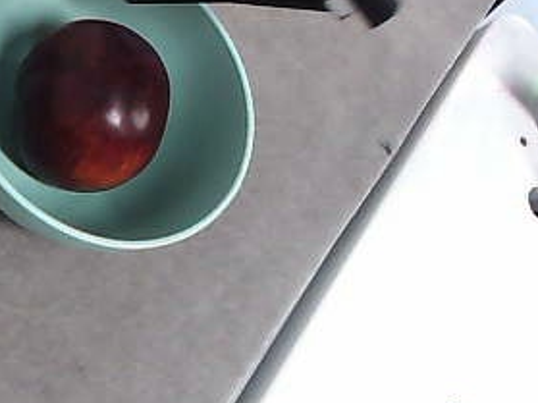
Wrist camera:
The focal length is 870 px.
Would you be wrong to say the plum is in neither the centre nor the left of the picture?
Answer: yes
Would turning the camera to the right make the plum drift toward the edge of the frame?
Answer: yes
